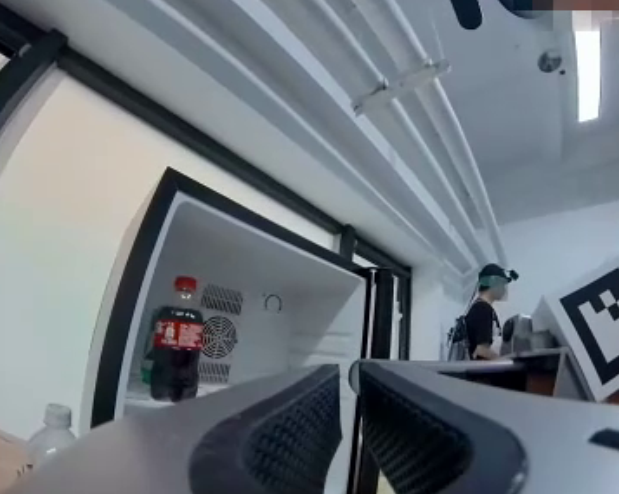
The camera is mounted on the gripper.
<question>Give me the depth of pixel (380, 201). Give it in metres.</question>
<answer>1.469</answer>
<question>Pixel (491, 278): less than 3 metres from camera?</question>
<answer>Yes</answer>
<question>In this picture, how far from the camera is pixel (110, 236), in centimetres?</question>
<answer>78.3</answer>
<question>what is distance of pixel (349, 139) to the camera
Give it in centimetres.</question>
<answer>125.0</answer>
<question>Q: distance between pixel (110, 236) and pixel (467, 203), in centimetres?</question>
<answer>198.9</answer>
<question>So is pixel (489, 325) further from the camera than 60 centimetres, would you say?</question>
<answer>Yes</answer>
